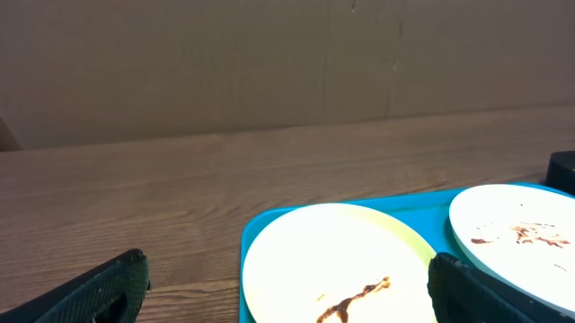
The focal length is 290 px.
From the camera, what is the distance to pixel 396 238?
1.022 ft

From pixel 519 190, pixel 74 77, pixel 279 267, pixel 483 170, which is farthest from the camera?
pixel 74 77

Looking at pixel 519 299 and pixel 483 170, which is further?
pixel 483 170

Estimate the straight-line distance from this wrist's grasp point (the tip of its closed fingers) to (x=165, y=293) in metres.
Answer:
0.24

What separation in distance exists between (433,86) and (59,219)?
0.70m

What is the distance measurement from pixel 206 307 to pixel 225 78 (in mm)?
422

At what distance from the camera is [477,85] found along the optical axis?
637mm

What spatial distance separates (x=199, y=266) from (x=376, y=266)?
0.18 metres

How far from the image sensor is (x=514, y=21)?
1.892 ft

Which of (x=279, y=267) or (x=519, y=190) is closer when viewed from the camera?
(x=279, y=267)

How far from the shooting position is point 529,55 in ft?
2.02

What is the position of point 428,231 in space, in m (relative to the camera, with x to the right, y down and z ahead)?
(0.160, 0.080, 0.334)

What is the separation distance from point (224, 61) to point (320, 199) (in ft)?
1.07

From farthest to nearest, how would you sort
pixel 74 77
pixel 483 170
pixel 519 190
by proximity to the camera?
pixel 74 77, pixel 483 170, pixel 519 190

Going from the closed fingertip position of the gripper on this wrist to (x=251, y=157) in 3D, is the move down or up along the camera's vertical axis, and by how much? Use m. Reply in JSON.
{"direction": "up", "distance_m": 0.042}

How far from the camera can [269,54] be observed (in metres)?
0.55

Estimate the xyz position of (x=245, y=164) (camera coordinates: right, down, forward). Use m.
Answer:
(-0.073, 0.004, 0.494)

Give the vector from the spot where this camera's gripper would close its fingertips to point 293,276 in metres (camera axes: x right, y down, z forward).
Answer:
(0.005, 0.079, 0.190)

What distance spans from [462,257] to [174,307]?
0.29 metres

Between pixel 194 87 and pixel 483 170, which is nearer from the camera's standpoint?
pixel 483 170

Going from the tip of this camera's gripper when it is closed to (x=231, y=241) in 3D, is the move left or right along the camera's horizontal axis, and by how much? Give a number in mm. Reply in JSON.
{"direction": "left", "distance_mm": 66}

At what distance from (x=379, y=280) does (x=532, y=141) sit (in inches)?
18.21

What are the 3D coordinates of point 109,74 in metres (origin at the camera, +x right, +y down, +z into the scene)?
(-0.335, -0.165, 0.540)

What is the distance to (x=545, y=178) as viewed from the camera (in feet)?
1.39

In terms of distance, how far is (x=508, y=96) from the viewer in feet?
2.17

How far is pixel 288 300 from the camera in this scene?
264mm

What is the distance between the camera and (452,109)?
65.9 centimetres
